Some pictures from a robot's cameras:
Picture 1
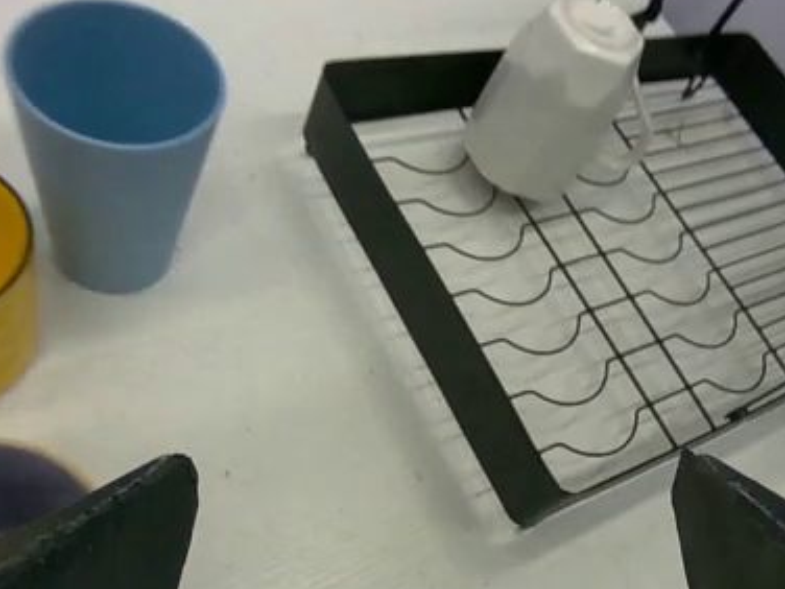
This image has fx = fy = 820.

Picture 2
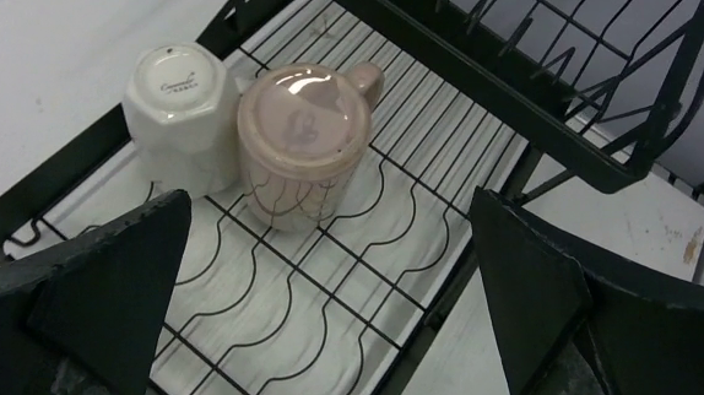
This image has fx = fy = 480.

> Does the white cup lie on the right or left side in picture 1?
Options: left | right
right
